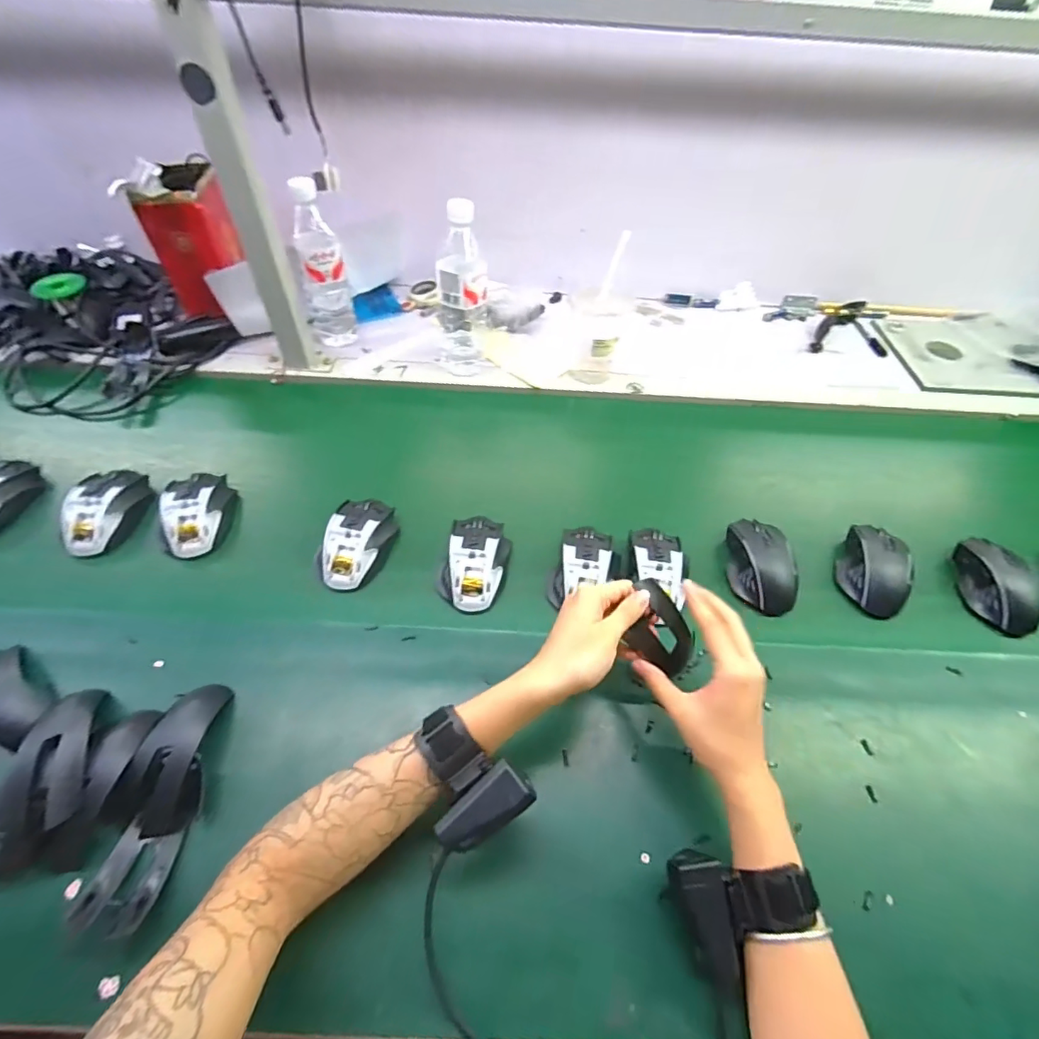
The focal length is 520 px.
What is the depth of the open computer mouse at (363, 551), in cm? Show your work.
Edge pixels: (355, 500), (355, 590)
Real span ~ 10.0 cm
Span in pixels = 590 - 500 = 90 px
Depth = focal length * real span / span in pixels = 520 * 10.0 / 90 = 57.8 cm
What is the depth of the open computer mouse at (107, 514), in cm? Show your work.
Edge pixels: (63, 499), (154, 499)
Real span ~ 10.5 cm
Span in pixels = 154 - 63 = 91 px
Depth = focal length * real span / span in pixels = 520 * 10.5 / 91 = 60.0 cm
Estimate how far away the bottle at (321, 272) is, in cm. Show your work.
Edge pixels: (301, 176), (340, 347)
Real span ~ 26.0 cm
Span in pixels = sqrt((340 - 301)**2 + (347 - 176)**2) = 175 px
Depth = focal length * real span / span in pixels = 520 * 26.0 / 175 = 77.3 cm
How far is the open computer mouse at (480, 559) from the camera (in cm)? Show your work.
Edge pixels: (486, 517), (464, 613)
Real span ~ 10.8 cm
Span in pixels = sqrt((486 - 464)**2 + (613 - 517)**2) = 98 px
Depth = focal length * real span / span in pixels = 520 * 10.8 / 98 = 57.3 cm
